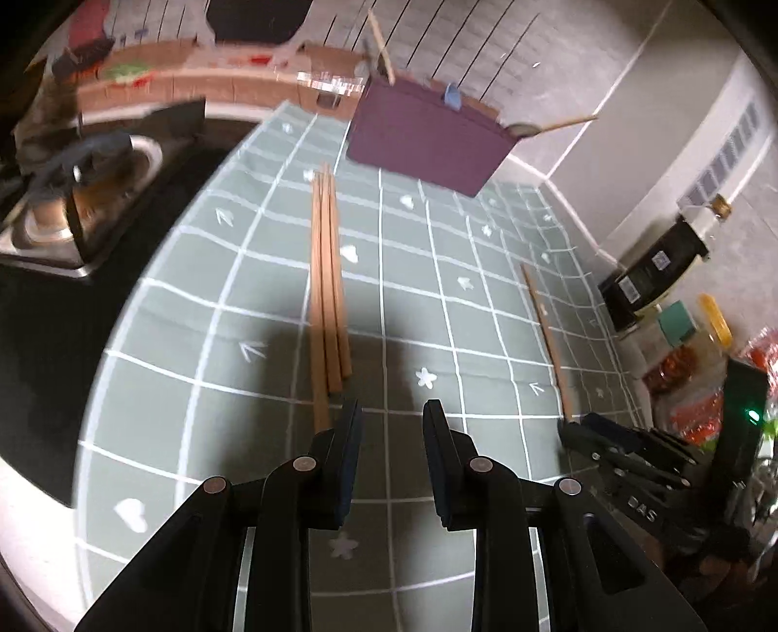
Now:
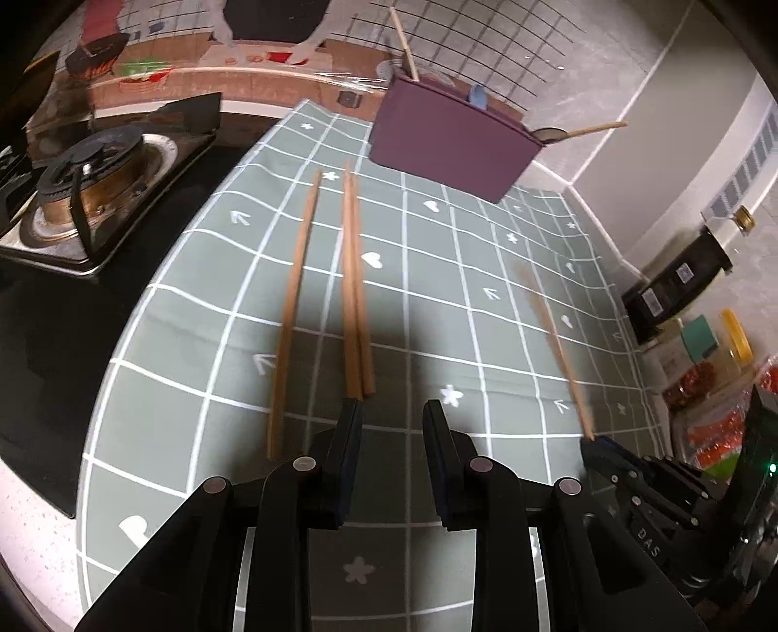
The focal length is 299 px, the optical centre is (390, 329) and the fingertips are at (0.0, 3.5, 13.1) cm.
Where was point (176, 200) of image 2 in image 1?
[162, 202]
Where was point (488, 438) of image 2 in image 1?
[464, 418]
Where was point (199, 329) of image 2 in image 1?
[188, 321]
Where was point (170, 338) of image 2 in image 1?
[161, 330]
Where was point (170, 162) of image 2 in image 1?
[156, 165]
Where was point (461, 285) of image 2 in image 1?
[435, 276]
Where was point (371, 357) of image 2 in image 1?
[348, 343]
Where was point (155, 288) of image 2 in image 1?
[145, 283]
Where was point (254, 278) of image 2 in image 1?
[238, 273]
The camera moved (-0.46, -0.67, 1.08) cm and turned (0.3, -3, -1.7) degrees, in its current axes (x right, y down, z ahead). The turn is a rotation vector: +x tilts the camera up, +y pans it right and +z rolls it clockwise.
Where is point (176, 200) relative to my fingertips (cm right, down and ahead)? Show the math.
Match in image 1: (162, 202)
Lens distortion: too large to triangulate
Depth by eye ≈ 16.5 cm
Right of the camera ≈ -15.9 cm
Down from the camera ≈ -9.6 cm
From the fingertips = (right, down, depth) − fingertips = (-15.9, -9.6, 16.5) − (0.0, 3.5, 13.1) = (-15.9, -13.1, 3.4) cm
Between the fingers? no
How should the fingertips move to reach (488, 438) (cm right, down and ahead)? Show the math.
Match in image 1: (464, 418)
Lens distortion: too large to triangulate
Depth by eye ≈ 15.8 cm
Right of the camera ≈ 5.7 cm
Down from the camera ≈ 6.3 cm
From the fingertips = (right, down, depth) − fingertips = (5.7, 6.3, 15.8) − (0.0, 3.5, 13.1) = (5.7, 2.8, 2.7) cm
Between the fingers? no
